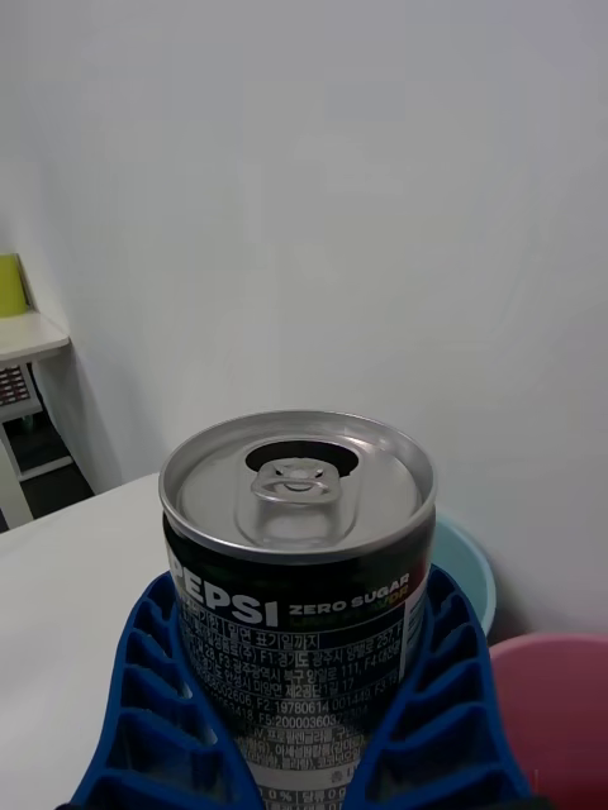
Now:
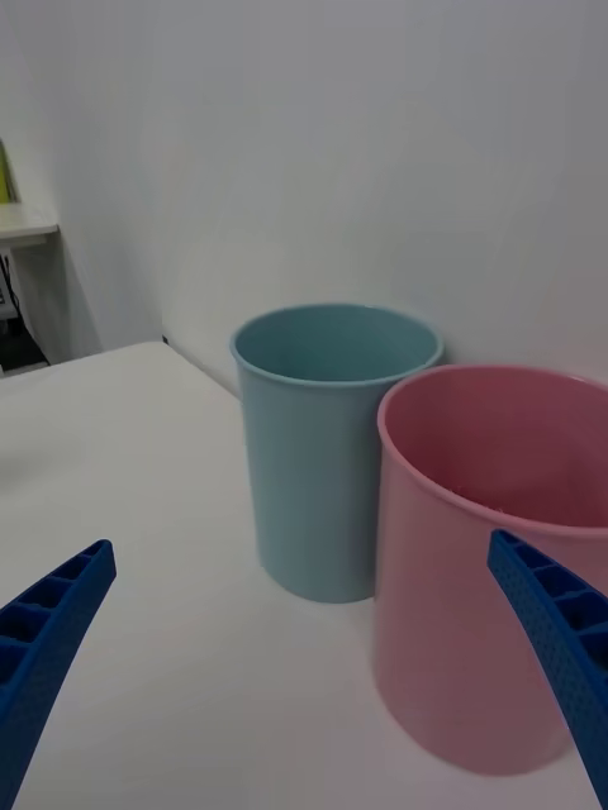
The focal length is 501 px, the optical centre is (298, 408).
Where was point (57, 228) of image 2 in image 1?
[69, 341]
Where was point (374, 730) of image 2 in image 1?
out of view
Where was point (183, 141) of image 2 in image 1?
[175, 281]
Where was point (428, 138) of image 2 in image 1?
[447, 325]
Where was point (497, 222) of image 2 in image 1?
[548, 438]
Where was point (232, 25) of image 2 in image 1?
[214, 179]
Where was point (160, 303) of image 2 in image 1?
[167, 431]
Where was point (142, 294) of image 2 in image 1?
[149, 418]
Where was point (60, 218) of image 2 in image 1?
[71, 331]
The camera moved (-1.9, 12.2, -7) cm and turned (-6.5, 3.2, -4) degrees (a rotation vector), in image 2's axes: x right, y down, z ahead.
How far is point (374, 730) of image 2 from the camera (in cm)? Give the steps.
In image 1: out of view, so can't triangulate
Estimated depth ≈ 34.4 cm
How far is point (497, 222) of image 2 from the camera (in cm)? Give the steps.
In image 1: (548, 438)
Lens distortion: small
Without the rotation = (548, 438) rotated by (6.5, -3.2, 4) degrees = (513, 397)
Shift in y = 397 - 222 = 175 px
Pixels from centre = 397 - 408 = -11 px
Depth = (focal length · move down - pixels from centre · move ahead) / shift = (501 · 12.2 - (-11) · (-7)) / 175 = (6112.2 - 77) / 175 = 6035.2 / 175 = 34.5 cm
